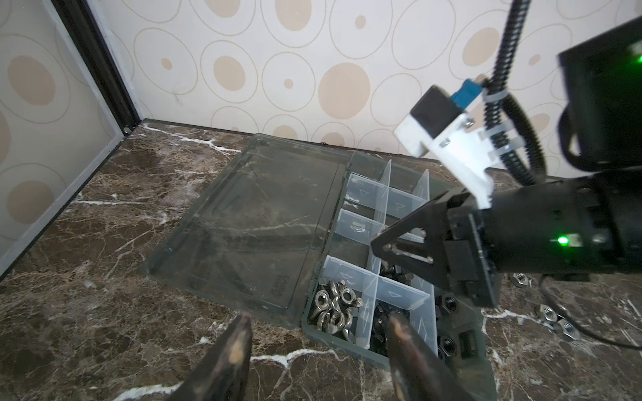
If the silver nut seen at (565,329) is nudged a bit to the left in the camera view, does the horizontal gap between it and the lid shrink?
[a] no
[b] yes
Answer:
[b]
If a horizontal line sweeps up the photo from its bottom edge, which would it touch first, the lid or the silver nut seen at (565,329)?
[a] the silver nut
[b] the lid
Answer:
[a]
If the lid is dragged toward the silver nut seen at (565,329), which side of the lid leads, left or right?
[a] right
[b] left
Answer:
[a]
